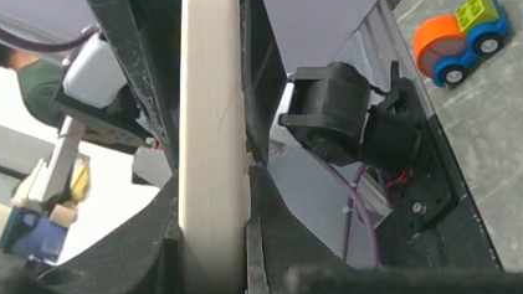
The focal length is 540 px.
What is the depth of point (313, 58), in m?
0.862
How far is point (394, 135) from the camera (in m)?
0.552
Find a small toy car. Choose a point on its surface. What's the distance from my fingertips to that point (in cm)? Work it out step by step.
Where the fingertips would meet: pixel (226, 173), depth ~ 14.9 cm
Small toy car: pixel (459, 39), depth ~ 53.1 cm
Forward = object depth - fingertip depth = 53.1 - 14.9 = 38.2 cm
Right of the fingertips ~ 21.5 cm
Down from the fingertips ~ -8.4 cm
Distance = sqrt(forward**2 + right**2 + down**2) = sqrt(38.2**2 + 21.5**2 + (-8.4)**2) = 44.6 cm
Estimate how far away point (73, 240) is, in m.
2.908
